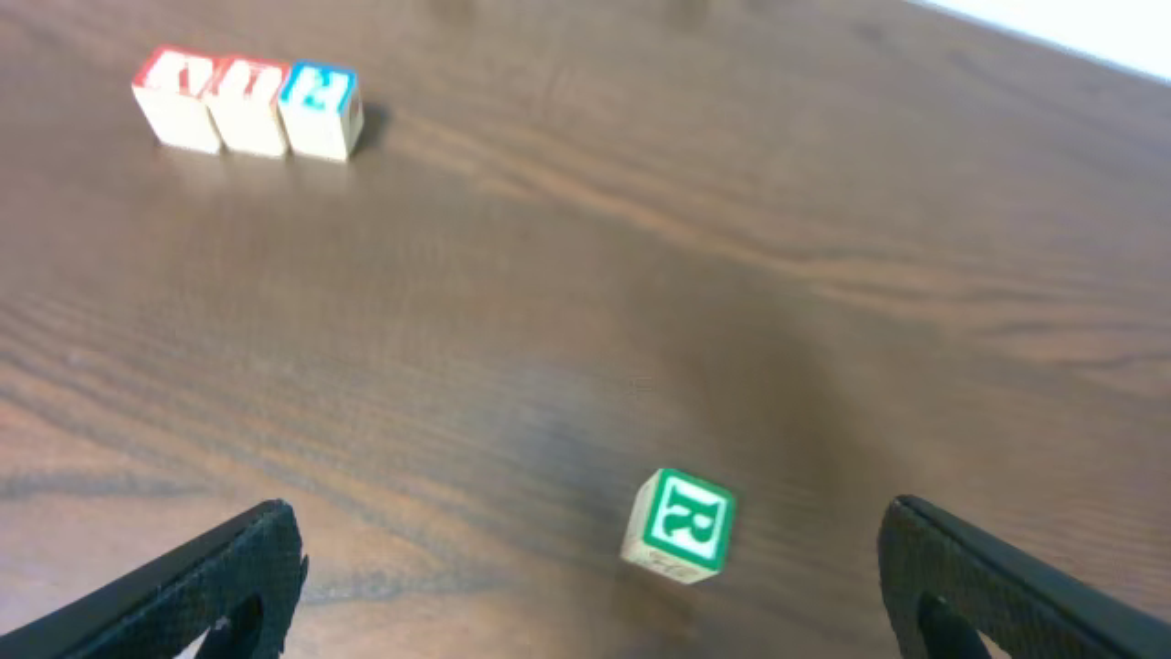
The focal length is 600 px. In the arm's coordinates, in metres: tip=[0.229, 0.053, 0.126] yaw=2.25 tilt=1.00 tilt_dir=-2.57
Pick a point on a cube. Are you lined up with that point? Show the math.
Cube: pixel (176, 74)
Where the gripper would land if lowered straight down: (515, 630)
Gap right in the picture ≈ -0.174 m
Gap up in the picture ≈ 0.219 m
Picture right, in the arm's axes = (cos(yaw), sin(yaw)) = (cos(2.25), sin(2.25)) = (-0.628, 0.778)
Picture up, in the arm's axes = (-sin(yaw), cos(yaw)) = (-0.778, -0.628)
Move = gap right × picture right + gap up × picture up = -0.174 × (-0.628, 0.778) + 0.219 × (-0.778, -0.628) = (-0.061, -0.273) m
New position = tip + move = (0.229, 0.053) + (-0.061, -0.273) = (0.168, -0.220) m
Length of the move = √((-0.061)² + (-0.273)²) = 0.280 m
Lined up (within 0.02 m)? 0.280 ≥ 0.02, so no
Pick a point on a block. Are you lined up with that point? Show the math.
Block: pixel (685, 509)
Where the gripper would land if lowered straight down: (515, 630)
Gap right in the picture ≈ 0.055 m
Gap up in the picture ≈ 0.038 m
Picture right, in the arm's axes = (cos(yaw), sin(yaw)) = (cos(2.25), sin(2.25)) = (-0.628, 0.778)
Picture up, in the arm's axes = (-sin(yaw), cos(yaw)) = (-0.778, -0.628)
Move = gap right × picture right + gap up × picture up = 0.055 × (-0.628, 0.778) + 0.038 × (-0.778, -0.628) = (-0.064, 0.019) m
New position = tip + move = (0.229, 0.053) + (-0.064, 0.019) = (0.165, 0.072) m
Length of the move = √((-0.064)² + 0.019²) = 0.067 m
Lined up (within 0.02 m)? 0.067 ≥ 0.02, so no
